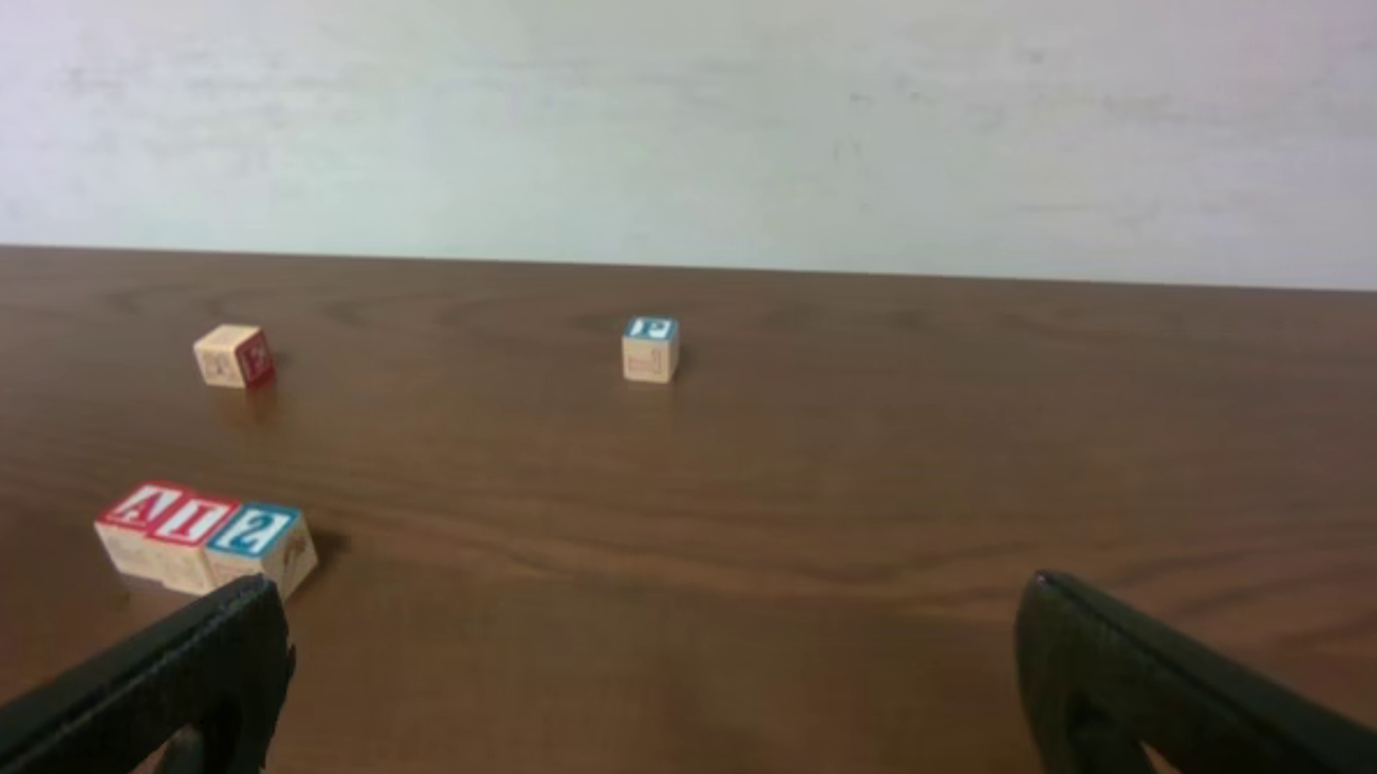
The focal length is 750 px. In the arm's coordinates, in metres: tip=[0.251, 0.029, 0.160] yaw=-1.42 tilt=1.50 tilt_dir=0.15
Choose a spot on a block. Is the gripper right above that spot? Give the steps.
Block: at (650, 340)
Where the gripper would land: below the picture
Error right in the picture ≈ -0.003 m
Error up in the picture ≈ 0.341 m
Picture right, in the arm's axes = (cos(yaw), sin(yaw)) = (cos(-1.42), sin(-1.42)) = (0.150, -0.989)
Picture up, in the arm's axes = (-sin(yaw), cos(yaw)) = (0.989, 0.150)
Move = error right × picture right + error up × picture up = -0.003 × (0.150, -0.989) + 0.341 × (0.989, 0.150) = (0.337, 0.054) m
Goal = tip + move = (0.251, 0.029) + (0.337, 0.054) = (0.588, 0.083) m
Length of the move = √(0.337² + 0.054²) = 0.341 m
Lined up (within 0.02 m)? 0.341 ≥ 0.02, so no
